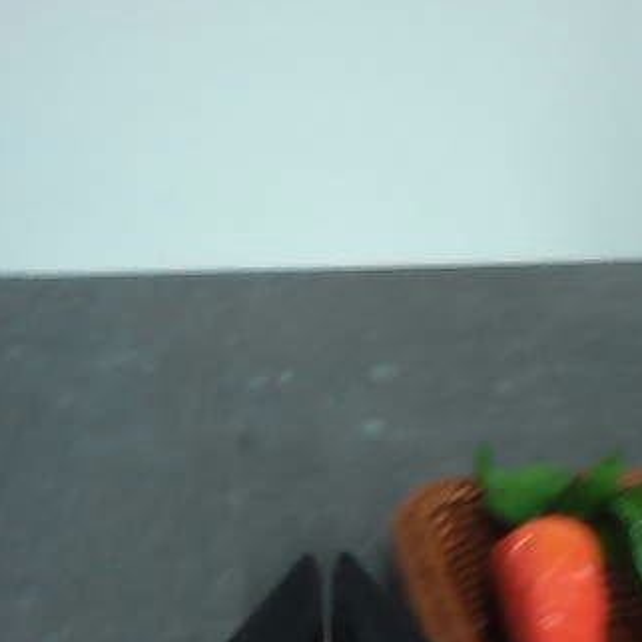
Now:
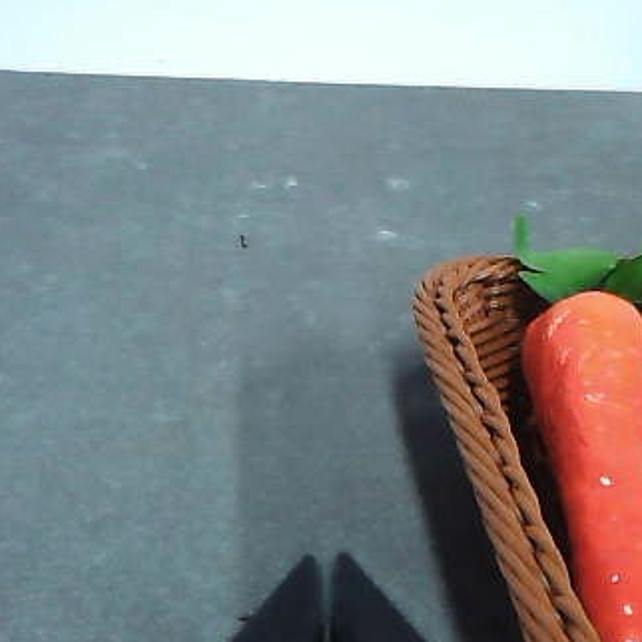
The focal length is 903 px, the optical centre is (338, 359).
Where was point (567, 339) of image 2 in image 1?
[528, 564]
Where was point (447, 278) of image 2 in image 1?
[422, 503]
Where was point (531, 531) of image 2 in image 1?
out of view
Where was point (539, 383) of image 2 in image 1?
[504, 601]
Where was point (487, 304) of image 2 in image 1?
[458, 523]
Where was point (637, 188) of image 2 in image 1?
[600, 365]
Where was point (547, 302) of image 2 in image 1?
[510, 522]
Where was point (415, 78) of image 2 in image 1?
[396, 261]
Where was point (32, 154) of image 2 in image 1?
[52, 362]
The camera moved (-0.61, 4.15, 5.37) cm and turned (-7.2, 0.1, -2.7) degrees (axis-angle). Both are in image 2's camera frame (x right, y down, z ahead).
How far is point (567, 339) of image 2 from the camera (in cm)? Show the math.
In image 1: (528, 564)
Lens distortion: small
Corrected for the turn = (528, 564) rotated by (7.2, -0.1, 2.7) degrees = (515, 456)
Shift in y = 456 − 339 = 117 px
Pixels from centre = 456 − 359 = 97 px
Depth = (focal length × move down − pixels from centre × move ahead) / shift = (903 × 4.15 − 97 × 5.37) / 117 = (3747.45 − 520.89) / 117 = 3226.56 / 117 = 27.6 cm
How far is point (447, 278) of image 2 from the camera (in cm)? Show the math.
In image 1: (422, 503)
Lens distortion: small
Corrected for the turn = (422, 503) rotated by (7.2, -0.1, 2.7) degrees = (415, 392)
Shift in y = 392 − 278 = 114 px
Pixels from centre = 392 − 359 = 33 px
Depth = (focal length × move down − pixels from centre × move ahead) / shift = (903 × 4.15 − 33 × 5.37) / 114 = (3747.45 − 177.21) / 114 = 3570.24 / 114 = 31.3 cm
